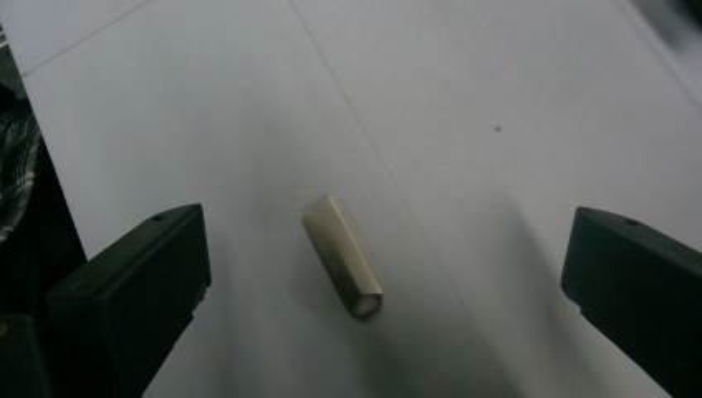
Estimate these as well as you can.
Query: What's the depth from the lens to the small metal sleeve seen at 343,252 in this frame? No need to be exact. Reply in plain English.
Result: Along the camera's viewing axis, the small metal sleeve seen at 343,252 is 11 cm out.
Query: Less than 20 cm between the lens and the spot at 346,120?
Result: Yes
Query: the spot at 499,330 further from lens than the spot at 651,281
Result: Yes
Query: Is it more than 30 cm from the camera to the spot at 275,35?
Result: No
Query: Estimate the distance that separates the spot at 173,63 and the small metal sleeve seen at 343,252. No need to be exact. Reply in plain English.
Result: Taking depth into account, the spot at 173,63 and the small metal sleeve seen at 343,252 are 10 cm apart.
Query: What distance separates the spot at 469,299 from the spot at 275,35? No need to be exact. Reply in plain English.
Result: The direct distance between the spot at 469,299 and the spot at 275,35 works out to 11 cm.
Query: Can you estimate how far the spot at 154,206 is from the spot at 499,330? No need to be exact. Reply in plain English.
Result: The spot at 499,330 and the spot at 154,206 sit about 12 cm from each other.
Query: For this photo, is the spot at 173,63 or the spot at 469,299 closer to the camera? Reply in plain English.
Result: Of the two, the spot at 173,63 and the spot at 469,299, the one nearest the camera is the spot at 469,299.
